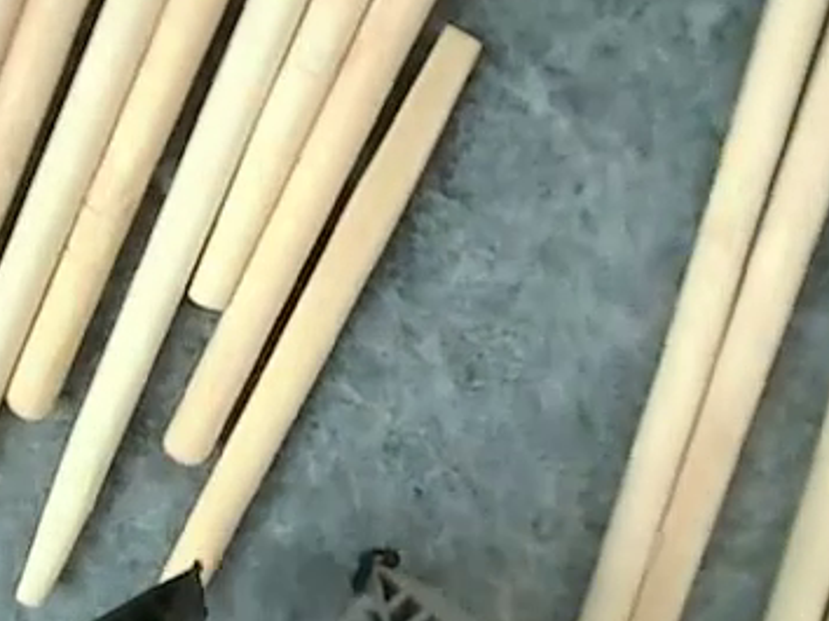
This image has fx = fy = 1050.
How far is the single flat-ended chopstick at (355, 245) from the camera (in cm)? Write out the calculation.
Physical span ≈ 6.7 cm
Edges: (194, 561), (464, 34)
Span in the image = √((464 - 194)² + (561 - 34)²) = 592 px
Depth = focal length · physical span / span in the image = 1050 · 6.7 / 592 = 11.9 cm
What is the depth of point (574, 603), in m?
0.13
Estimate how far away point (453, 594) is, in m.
0.14
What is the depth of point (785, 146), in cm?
11.0
